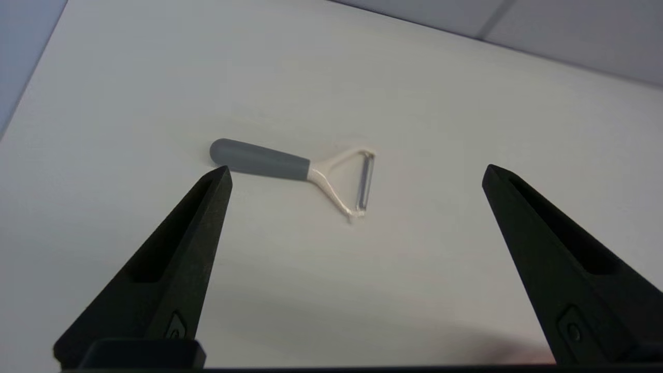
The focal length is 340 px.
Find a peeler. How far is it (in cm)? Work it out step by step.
Position in the image: (254, 159)
Endpoints: (215, 162), (370, 184)
Apparent span = √((370 − 215)² + (184 − 162)²) = 157 px
Physical span ≈ 13.8 cm
Distance from the camera = focal length × physical span / apparent span = 340 × 13.8 / 157 = 29.9 cm
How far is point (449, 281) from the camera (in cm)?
29.8
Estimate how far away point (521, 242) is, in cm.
9.8
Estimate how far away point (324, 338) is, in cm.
27.8
